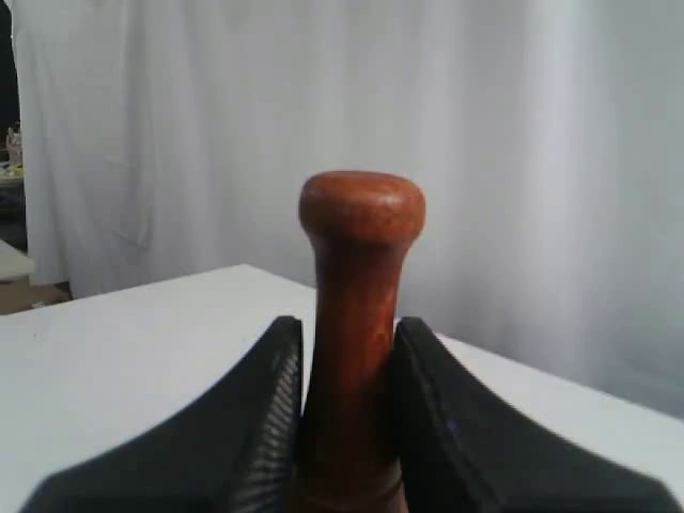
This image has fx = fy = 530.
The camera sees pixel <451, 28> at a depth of 66.6 centimeters.
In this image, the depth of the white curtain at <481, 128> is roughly 66.4 centimeters.
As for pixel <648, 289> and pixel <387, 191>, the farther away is pixel <648, 289>.
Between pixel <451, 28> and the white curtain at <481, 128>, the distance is 13.2 centimeters.
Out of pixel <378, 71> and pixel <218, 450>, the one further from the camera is pixel <378, 71>.
